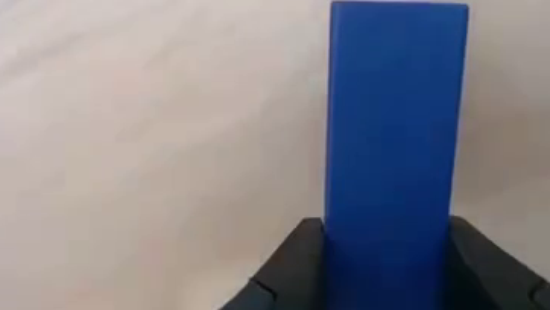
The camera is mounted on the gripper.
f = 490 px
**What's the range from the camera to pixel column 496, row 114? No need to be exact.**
About 14 cm.

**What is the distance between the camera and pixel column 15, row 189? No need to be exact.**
About 20 cm.

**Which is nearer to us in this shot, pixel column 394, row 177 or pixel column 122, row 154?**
Pixel column 394, row 177.

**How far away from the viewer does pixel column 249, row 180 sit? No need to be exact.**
About 17 cm.

